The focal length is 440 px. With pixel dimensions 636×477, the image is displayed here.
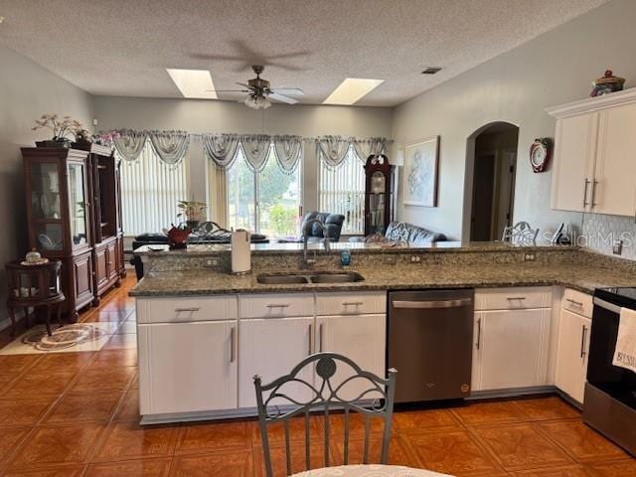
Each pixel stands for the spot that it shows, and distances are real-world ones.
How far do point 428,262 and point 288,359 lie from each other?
1373 millimetres

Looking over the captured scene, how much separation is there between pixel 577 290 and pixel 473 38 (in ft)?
8.32

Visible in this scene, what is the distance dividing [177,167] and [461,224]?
4661 mm

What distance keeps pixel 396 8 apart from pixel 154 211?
5.44 meters

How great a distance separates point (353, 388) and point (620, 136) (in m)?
2.31

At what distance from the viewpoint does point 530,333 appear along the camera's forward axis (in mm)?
3043

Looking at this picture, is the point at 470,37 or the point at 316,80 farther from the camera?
the point at 316,80

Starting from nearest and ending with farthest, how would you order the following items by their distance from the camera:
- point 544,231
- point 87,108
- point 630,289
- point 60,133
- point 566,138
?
point 630,289 → point 566,138 → point 544,231 → point 60,133 → point 87,108

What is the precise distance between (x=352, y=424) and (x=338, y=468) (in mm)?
1640

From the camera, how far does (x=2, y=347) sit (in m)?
4.01

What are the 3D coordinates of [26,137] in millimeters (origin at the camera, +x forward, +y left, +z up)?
(4949, 3255, 1126)

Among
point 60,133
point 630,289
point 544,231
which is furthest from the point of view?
point 60,133

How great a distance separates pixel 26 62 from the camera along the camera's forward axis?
4.93m

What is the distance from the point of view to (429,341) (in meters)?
2.89

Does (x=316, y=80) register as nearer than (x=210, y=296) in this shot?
No

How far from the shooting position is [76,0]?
11.0 feet

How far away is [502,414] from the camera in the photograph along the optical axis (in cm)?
293

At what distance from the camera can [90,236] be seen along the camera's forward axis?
17.2ft

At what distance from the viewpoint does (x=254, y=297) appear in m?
2.73

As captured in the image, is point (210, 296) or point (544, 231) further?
point (544, 231)

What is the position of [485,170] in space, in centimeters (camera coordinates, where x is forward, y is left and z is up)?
(716, -270, 110)

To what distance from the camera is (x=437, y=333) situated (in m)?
2.89

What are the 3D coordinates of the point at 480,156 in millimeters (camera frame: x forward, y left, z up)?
(7168, -2626, 1325)
